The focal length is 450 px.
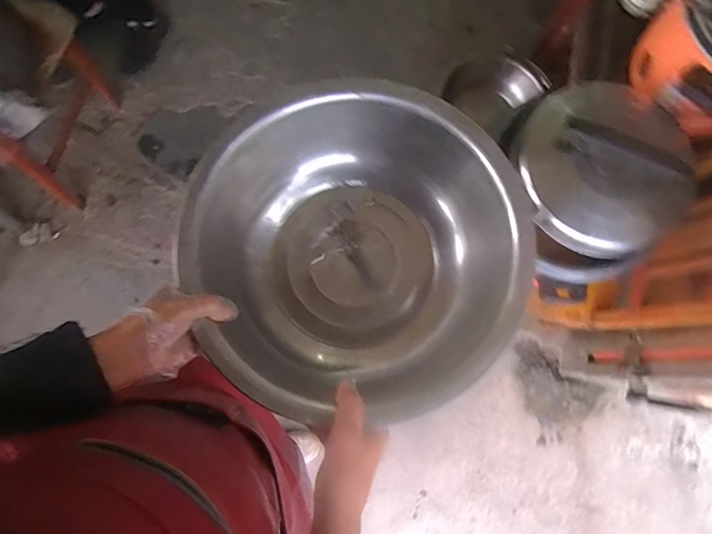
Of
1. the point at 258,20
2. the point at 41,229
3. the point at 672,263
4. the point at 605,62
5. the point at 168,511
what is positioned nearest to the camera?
the point at 168,511

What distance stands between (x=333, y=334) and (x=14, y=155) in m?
1.031

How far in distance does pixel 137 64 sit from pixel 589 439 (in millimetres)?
1804

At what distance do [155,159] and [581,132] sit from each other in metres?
1.242

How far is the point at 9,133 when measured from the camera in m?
1.019

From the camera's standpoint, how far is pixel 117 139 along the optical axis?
1460 mm

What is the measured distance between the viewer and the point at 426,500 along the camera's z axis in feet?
4.295

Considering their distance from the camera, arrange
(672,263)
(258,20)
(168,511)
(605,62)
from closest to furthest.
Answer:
(168,511) < (672,263) < (605,62) < (258,20)

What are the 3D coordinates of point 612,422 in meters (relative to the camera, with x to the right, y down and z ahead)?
(0.773, 0.471, 1.370)

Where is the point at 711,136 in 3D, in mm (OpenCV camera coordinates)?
(638, -234, 820)

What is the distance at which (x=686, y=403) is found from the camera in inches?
36.46

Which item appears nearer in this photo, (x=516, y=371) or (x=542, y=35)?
(x=516, y=371)

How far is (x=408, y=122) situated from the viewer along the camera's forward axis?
0.546 meters

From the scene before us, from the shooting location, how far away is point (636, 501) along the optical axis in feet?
4.362

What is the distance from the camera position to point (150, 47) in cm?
136.8

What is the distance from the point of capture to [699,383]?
0.869 m

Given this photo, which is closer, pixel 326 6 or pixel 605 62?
pixel 605 62

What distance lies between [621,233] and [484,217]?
452 mm

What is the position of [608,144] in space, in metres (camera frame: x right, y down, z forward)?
(0.432, -0.209, 0.777)

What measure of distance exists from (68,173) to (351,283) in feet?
4.397

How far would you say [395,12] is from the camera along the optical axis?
5.194ft

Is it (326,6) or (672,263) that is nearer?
(672,263)

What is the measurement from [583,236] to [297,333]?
561 mm
